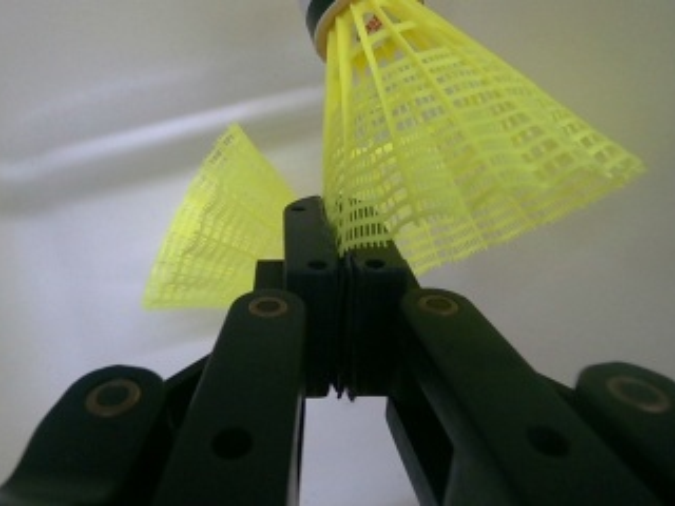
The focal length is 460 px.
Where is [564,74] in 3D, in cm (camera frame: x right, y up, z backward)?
(9.8, 7.8, -20.9)

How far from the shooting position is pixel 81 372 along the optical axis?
165mm

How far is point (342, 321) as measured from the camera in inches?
3.53

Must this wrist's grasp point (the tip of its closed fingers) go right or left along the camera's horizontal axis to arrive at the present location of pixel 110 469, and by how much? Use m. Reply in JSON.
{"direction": "left", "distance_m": 0.019}

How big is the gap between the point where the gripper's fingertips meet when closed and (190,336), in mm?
90

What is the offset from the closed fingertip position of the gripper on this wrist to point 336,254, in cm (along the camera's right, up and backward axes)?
(0.5, -0.5, 1.4)

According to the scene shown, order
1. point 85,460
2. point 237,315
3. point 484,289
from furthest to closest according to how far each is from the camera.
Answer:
point 484,289
point 237,315
point 85,460

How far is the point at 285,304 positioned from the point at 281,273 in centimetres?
1.9

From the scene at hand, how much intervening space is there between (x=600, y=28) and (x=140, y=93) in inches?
7.80

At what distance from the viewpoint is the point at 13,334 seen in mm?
160

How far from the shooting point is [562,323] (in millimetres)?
209

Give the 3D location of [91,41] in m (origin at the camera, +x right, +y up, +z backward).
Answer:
(-0.090, 0.077, -0.158)

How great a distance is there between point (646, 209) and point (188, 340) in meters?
0.206

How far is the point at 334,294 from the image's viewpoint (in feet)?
0.284

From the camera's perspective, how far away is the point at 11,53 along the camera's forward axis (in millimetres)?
154

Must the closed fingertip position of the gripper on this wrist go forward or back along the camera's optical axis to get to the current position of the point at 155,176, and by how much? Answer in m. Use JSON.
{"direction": "forward", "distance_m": 0.062}

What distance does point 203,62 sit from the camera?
168 mm

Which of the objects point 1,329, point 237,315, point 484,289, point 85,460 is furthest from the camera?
point 484,289

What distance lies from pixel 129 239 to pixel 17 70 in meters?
0.073

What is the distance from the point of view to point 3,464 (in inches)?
6.44

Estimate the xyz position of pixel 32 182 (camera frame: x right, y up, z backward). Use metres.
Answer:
(-0.114, 0.027, -0.160)

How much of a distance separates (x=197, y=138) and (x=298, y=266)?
0.357ft

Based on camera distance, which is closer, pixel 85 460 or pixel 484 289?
pixel 85 460

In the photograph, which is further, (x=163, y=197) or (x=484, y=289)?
(x=484, y=289)

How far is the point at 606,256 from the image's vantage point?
212 mm

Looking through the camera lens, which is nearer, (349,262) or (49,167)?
(349,262)

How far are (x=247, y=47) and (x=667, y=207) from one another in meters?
0.195
